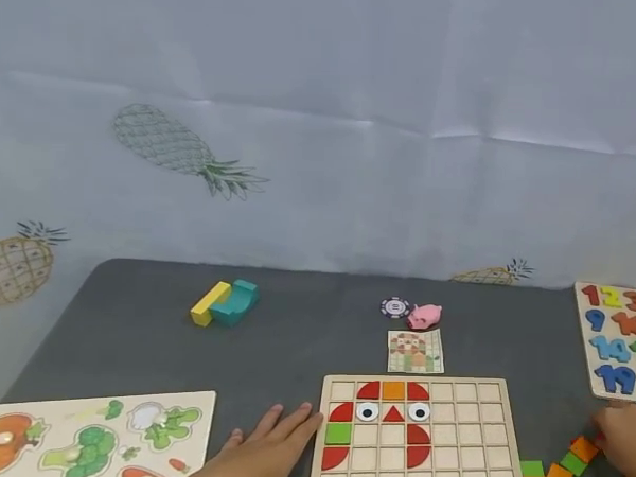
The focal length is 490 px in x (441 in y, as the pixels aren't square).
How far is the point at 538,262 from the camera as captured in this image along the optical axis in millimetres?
667

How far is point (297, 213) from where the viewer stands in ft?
2.15

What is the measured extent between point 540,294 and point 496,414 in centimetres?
24.7

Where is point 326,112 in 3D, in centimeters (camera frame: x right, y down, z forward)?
(1.2, -14.4, 53.9)

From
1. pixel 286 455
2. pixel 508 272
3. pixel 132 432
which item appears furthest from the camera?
pixel 508 272

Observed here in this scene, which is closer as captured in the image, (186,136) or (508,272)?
(186,136)

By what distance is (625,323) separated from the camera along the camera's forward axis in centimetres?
61.8

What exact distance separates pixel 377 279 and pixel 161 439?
1.187ft

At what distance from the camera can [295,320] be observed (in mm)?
673

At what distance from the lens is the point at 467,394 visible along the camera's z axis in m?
0.55

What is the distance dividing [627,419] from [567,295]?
0.991 feet

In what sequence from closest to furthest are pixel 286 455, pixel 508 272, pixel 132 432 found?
1. pixel 286 455
2. pixel 132 432
3. pixel 508 272

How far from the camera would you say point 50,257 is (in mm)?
756

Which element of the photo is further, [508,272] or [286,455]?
[508,272]

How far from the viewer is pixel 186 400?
1.901 feet

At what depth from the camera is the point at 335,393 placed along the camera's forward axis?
0.57m

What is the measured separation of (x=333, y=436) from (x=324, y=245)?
28.7 cm

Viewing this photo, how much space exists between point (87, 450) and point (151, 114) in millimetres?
379

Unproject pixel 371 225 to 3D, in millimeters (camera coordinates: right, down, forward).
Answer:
(69, -19, 657)

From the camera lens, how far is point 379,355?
24.08 inches

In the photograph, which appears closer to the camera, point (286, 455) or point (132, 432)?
point (286, 455)

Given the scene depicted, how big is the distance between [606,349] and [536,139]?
0.33 metres

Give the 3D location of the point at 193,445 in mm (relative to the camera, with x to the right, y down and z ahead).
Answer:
(-126, 238, 536)
